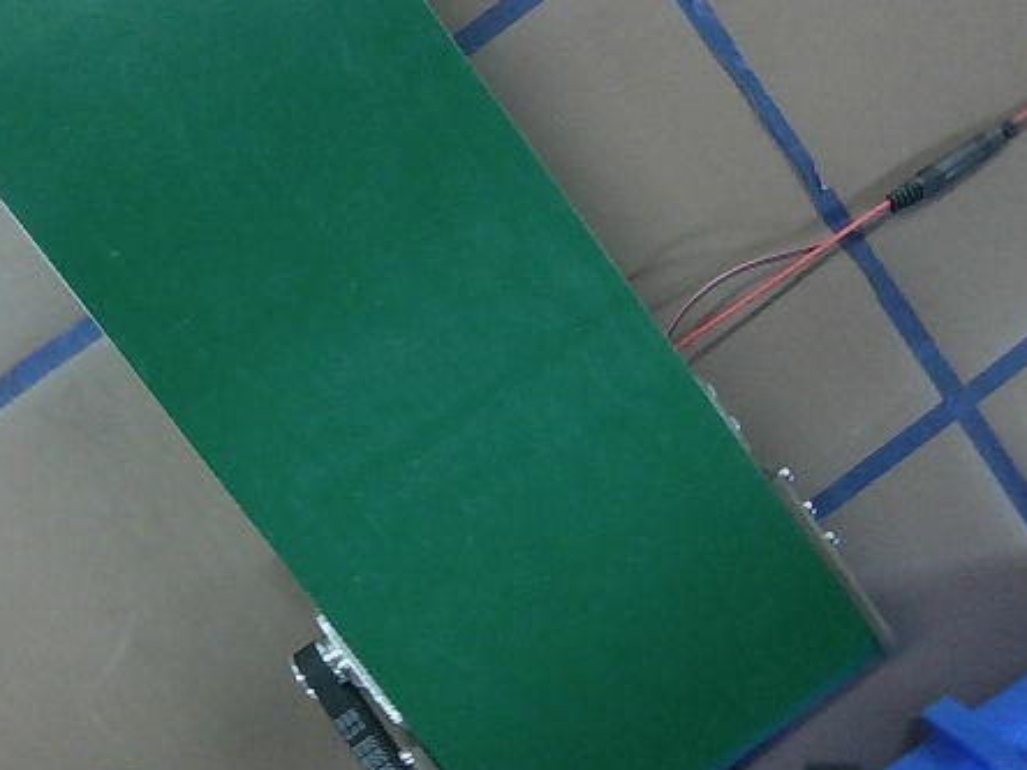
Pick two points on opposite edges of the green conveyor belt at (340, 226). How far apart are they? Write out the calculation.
True span ≈ 14.5 cm
Opposite edges: (145, 378), (496, 106)
Span in pixels = √((496 - 145)² + (378 - 106)²) = 444 px
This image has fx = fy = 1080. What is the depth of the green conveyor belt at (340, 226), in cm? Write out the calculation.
Distance = focal length × true span / span in pixels = 1080 × 14.5 / 444 = 35.3 cm
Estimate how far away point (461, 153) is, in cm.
35.0
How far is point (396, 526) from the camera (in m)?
0.363
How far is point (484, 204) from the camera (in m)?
0.352
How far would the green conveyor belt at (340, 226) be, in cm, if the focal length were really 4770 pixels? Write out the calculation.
Distance = focal length × true span / span in pixels = 4770 × 14.5 / 444 = 155.8 cm
